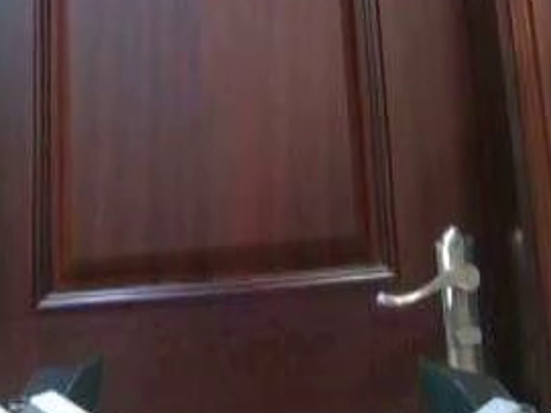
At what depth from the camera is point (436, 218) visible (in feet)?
2.663

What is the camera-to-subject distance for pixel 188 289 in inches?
31.62

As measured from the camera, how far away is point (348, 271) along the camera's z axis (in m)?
0.803

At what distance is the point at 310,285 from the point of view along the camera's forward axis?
0.801 meters

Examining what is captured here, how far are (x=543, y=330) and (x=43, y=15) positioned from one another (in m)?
0.664

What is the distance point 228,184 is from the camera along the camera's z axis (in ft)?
2.691

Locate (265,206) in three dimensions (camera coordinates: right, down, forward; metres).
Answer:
(-0.015, -0.001, 0.817)

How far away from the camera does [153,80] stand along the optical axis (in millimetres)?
836

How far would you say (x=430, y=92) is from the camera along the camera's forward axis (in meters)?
0.830

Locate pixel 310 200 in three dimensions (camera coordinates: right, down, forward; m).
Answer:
(0.040, -0.007, 0.817)

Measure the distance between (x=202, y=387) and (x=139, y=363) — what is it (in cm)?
7.9

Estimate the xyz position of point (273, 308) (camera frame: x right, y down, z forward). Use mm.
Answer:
(-5, 90, 799)

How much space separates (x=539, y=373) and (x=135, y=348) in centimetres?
45.3

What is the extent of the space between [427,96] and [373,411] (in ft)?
0.967

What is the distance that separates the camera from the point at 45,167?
32.30 inches

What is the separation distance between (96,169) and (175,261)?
0.135 meters

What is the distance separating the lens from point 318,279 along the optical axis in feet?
2.633

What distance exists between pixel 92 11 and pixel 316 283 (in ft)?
1.290
